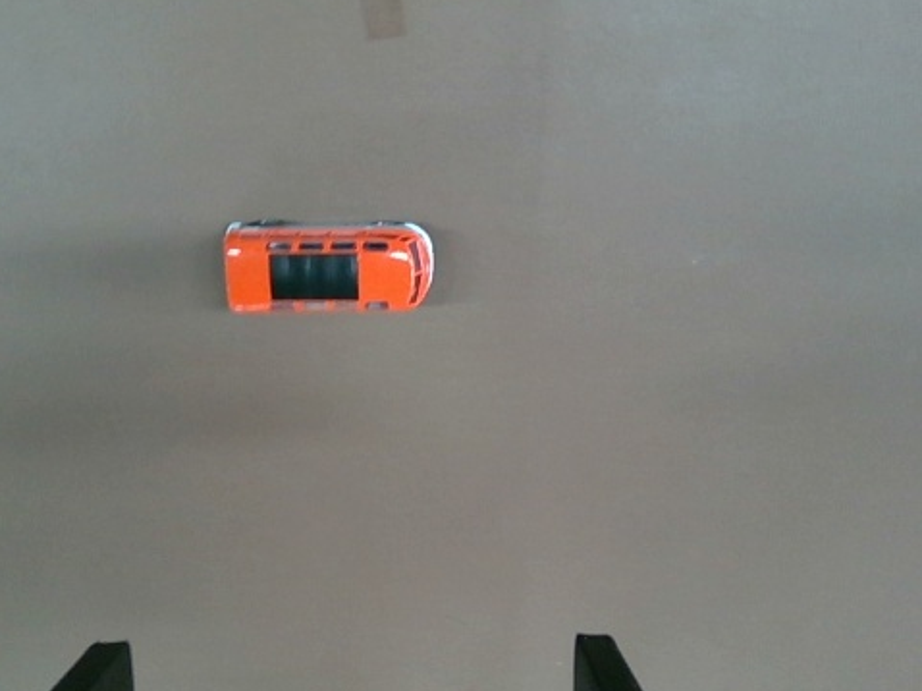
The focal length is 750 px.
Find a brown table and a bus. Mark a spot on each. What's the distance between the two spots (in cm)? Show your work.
Brown table: pixel (745, 477), depth ≈ 52.1 cm
Bus: pixel (328, 269), depth ≈ 42.3 cm
Offset across the image ≈ 31.1 cm
Depth offset = 52.1 - 42.3 = 9.8 cm
Total distance = √(offset across the image² + depth offset²) = √(31.1² + 9.8²) = 32.6 cm
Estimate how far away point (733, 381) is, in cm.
49.9
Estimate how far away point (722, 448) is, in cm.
51.4
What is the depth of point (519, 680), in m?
0.576
